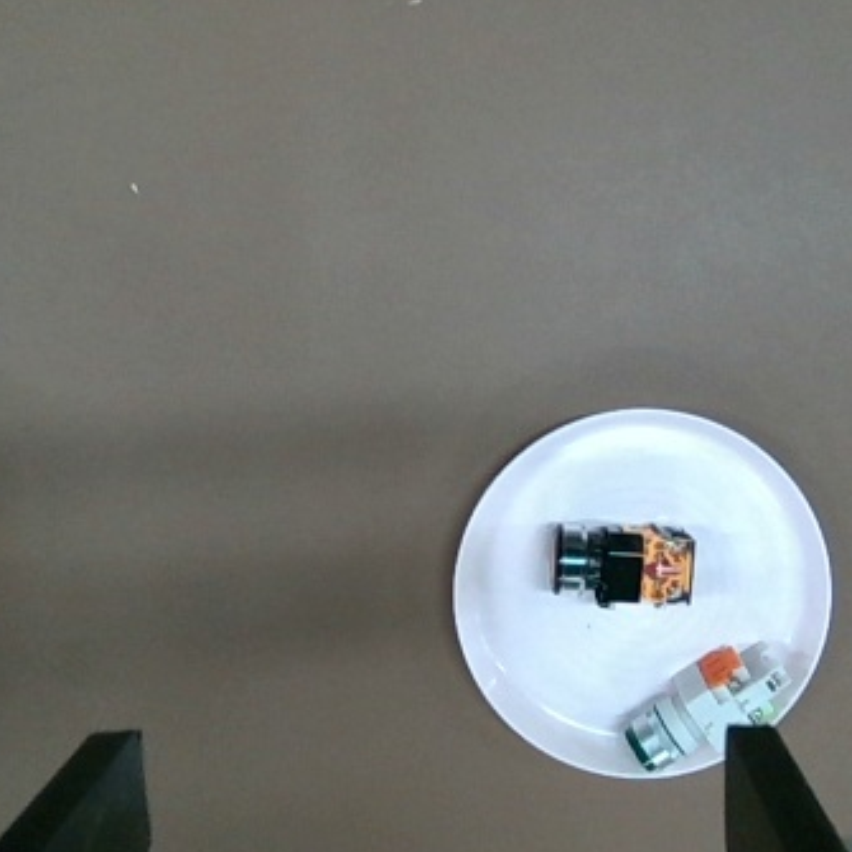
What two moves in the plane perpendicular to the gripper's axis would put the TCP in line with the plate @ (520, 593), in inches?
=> 1.0 in right and 3.2 in down
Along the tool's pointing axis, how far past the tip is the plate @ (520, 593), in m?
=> 0.325 m
